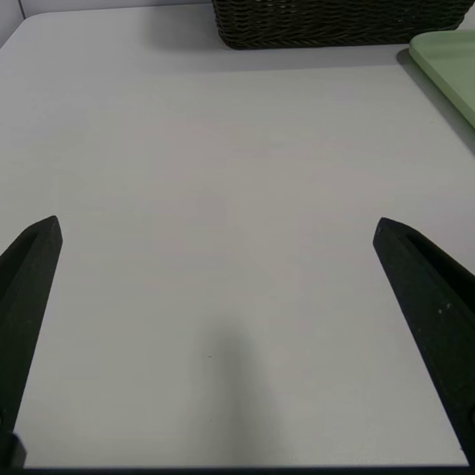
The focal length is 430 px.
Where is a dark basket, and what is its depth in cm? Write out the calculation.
Pixel: (259, 24)
Endpoints: (217, 24), (459, 24)
Size in the image = 459 - 217 = 242 px
Actual size ≈ 23.4 cm
Depth = focal length * actual size / size in the image = 430 * 23.4 / 242 = 41.6 cm
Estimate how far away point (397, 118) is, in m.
0.328
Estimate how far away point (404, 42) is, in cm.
42.1
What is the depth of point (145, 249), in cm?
24.9
